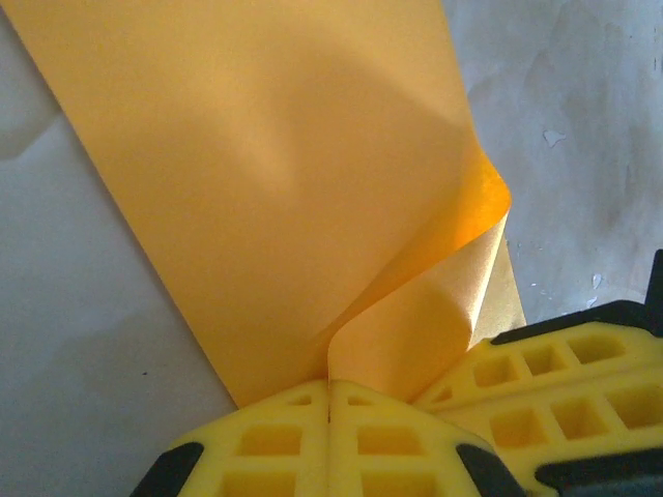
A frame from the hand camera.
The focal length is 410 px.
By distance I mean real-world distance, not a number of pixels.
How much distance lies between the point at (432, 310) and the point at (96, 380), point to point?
The point at (432, 310) and the point at (96, 380) sit about 0.08 m from each other.
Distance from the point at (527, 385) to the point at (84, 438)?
Straight-line distance, the point at (84, 438) to the point at (527, 385): 0.09 m.
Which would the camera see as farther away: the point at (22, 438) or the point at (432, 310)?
Of the point at (22, 438) and the point at (432, 310), the more distant from the viewpoint is the point at (432, 310).
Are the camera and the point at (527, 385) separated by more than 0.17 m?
No
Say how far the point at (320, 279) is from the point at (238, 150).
Taking depth into account, the point at (320, 279) and the point at (238, 150) are 0.03 m apart.
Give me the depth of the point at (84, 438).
Seen from the camera, the point at (84, 438) lies at a depth of 0.07 m.
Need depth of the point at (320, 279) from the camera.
The z-distance from the camera to the point at (320, 279) is 0.09 m.
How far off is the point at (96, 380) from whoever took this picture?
The distance between the lens and the point at (96, 380) is 0.07 m.
